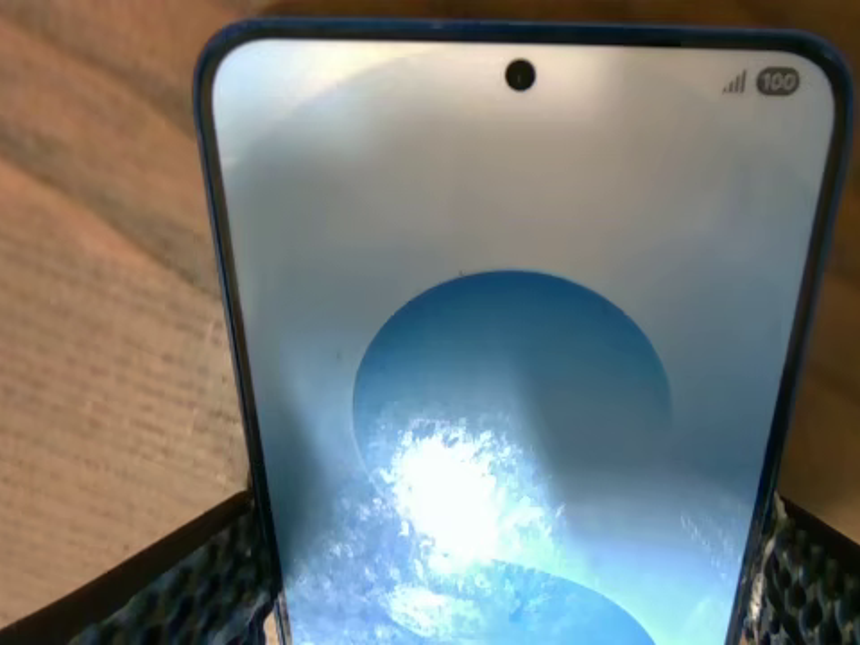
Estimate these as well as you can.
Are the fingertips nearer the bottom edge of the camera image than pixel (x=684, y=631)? No.
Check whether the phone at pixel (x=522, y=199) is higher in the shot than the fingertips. Yes.
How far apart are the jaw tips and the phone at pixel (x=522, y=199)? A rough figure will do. Looks like 54 millimetres.
